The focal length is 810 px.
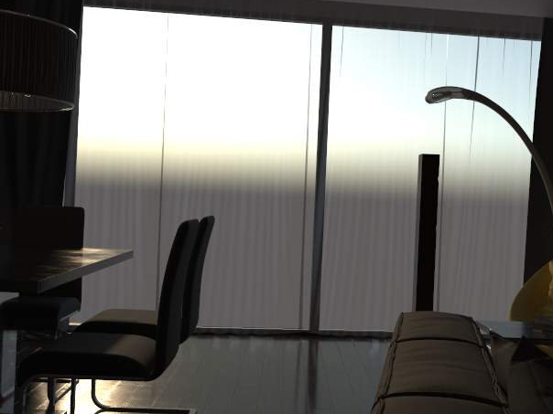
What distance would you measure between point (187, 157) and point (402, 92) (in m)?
1.77

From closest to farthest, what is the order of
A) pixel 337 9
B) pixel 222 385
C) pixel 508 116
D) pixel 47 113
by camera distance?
pixel 222 385, pixel 508 116, pixel 47 113, pixel 337 9

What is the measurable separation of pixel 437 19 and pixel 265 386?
3.33m

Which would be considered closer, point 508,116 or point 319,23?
point 508,116

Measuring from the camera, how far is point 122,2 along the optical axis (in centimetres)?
614

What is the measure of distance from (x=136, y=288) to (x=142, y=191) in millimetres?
732

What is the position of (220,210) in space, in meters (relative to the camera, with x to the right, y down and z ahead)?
(-0.43, 0.03, 6.21)

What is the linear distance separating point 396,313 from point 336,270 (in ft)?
1.92

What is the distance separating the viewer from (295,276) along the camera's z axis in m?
6.25

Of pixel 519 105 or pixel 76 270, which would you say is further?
pixel 519 105

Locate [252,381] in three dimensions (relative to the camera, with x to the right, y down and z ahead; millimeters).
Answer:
(-139, 1006, 4661)

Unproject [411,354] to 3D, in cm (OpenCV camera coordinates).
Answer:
(35, 38, 208)

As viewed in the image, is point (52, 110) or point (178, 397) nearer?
point (52, 110)

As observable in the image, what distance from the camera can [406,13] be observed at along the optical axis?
631 centimetres

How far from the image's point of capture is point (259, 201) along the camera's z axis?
6.24 m

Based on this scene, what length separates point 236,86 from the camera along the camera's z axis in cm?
617

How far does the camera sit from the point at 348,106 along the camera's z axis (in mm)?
6270

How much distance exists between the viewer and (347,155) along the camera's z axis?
6310mm

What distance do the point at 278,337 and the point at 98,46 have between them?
2593 millimetres

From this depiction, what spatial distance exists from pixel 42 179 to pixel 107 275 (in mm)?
861

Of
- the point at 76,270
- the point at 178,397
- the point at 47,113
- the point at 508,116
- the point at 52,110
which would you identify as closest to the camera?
the point at 76,270

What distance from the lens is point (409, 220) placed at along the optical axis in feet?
20.8

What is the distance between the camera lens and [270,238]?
20.5 ft
